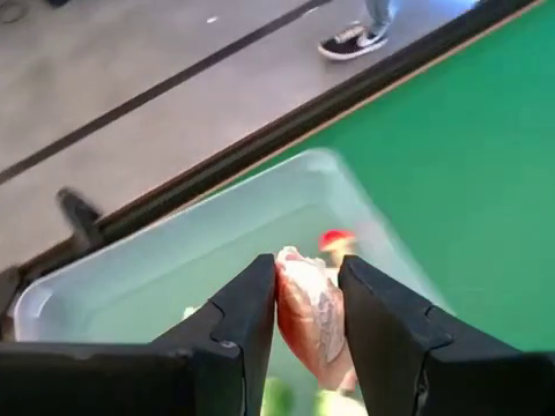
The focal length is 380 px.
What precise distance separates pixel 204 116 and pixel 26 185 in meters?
0.856

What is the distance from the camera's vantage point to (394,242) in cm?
31.0

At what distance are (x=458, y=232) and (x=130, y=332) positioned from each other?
0.920ft

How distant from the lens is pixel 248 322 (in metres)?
0.067

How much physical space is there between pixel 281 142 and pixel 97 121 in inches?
65.45

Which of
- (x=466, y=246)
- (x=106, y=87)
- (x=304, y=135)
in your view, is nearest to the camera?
(x=466, y=246)

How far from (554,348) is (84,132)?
6.242ft

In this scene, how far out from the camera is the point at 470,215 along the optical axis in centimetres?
31.5

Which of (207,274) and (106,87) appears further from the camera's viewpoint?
(106,87)

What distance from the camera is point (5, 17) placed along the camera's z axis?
2.355 m

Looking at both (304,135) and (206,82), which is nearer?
(304,135)

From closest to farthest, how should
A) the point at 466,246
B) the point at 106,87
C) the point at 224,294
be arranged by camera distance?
1. the point at 224,294
2. the point at 466,246
3. the point at 106,87

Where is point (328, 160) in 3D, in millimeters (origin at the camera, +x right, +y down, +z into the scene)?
(39, -36, 286)

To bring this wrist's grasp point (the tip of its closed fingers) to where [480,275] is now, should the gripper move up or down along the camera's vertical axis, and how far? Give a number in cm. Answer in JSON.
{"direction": "down", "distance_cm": 3.2}

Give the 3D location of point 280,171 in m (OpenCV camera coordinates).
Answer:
(0.002, -0.028, 0.286)

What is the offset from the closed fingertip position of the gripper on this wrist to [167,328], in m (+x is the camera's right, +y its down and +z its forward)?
(-0.096, 0.077, 0.187)

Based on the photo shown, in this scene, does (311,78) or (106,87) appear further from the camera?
(106,87)

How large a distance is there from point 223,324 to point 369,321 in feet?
0.099

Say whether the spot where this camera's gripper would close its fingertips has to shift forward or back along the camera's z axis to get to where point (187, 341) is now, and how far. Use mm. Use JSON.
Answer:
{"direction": "back", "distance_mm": 51}

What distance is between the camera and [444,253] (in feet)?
0.992

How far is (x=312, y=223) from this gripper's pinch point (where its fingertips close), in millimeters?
219

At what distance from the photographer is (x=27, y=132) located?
181.3 cm

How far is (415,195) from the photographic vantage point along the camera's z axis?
0.331m

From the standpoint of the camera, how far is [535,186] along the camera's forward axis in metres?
0.319

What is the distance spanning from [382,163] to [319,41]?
1650mm

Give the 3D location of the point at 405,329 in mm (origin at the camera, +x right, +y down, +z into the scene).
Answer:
(22, 21, 65)

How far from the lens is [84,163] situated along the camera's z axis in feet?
5.361
